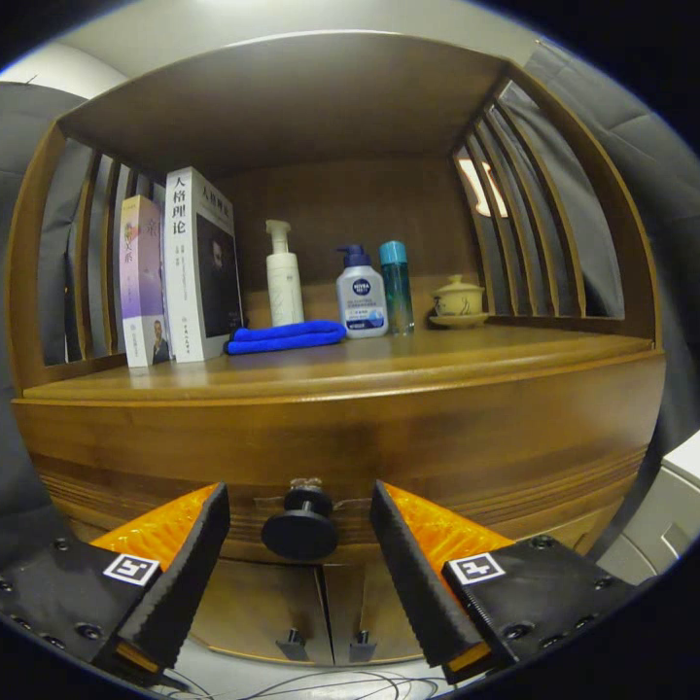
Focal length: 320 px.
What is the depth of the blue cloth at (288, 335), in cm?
35.3
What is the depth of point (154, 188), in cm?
41.4
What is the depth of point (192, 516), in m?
0.109
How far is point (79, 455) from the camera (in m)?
0.195
